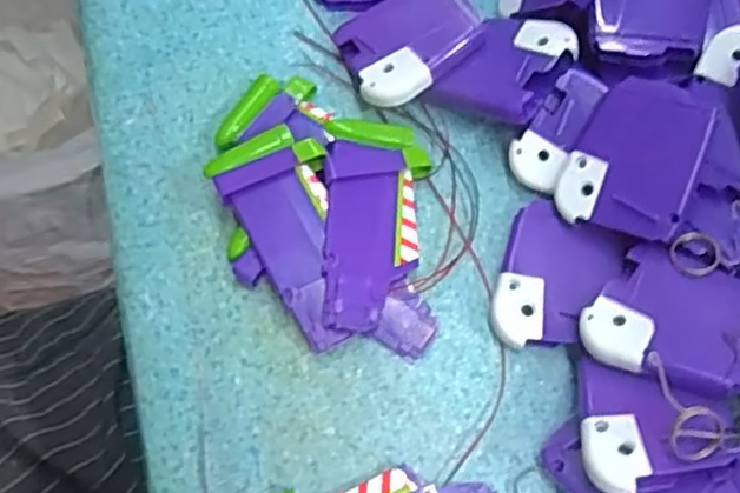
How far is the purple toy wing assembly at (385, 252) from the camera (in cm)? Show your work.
Edge pixels: (379, 123), (379, 342)
Physical span ~ 8.9 cm
Span in pixels = 342 - 123 = 219 px
Focal length ~ 780 px
Distance from the camera = focal length * physical span / span in pixels = 780 * 8.9 / 219 = 31.7 cm
